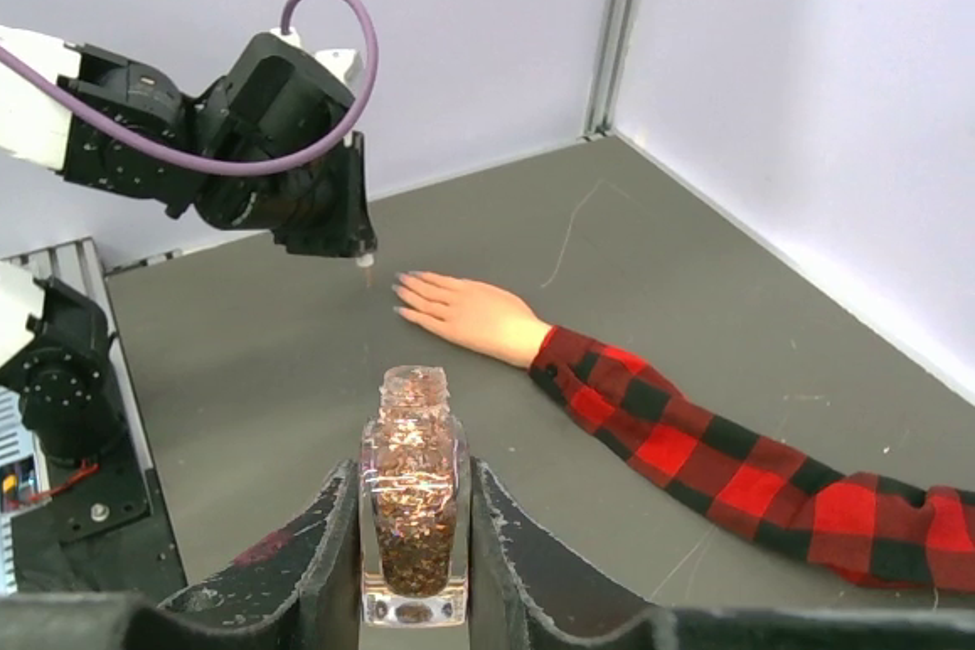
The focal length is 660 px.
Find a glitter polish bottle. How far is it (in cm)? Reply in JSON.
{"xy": [415, 455], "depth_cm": 11.8}
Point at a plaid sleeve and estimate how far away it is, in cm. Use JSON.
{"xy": [883, 531], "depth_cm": 46.2}
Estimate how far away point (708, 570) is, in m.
0.508
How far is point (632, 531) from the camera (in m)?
0.529
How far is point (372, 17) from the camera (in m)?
0.747
